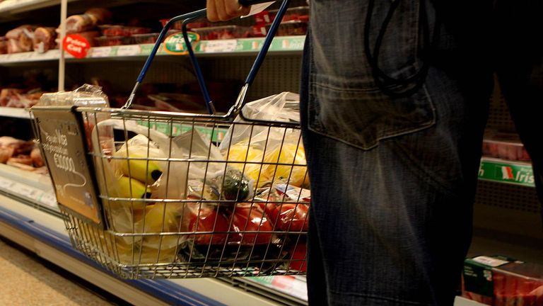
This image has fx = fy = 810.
The distance from the camera to the bunch of bananas at (135, 177) is 1.6 m.
From the lens, the yellow banana at (139, 167) is about 1.6 m away.
The plastic grocery bag at (268, 142) appears at a camera distance of 1.8 m.
The depth of pixel (120, 207) minus the depth of pixel (444, 253) comes out to 0.3 m.
From where the picture was taken, pixel (90, 135) is about 1.5 m away.
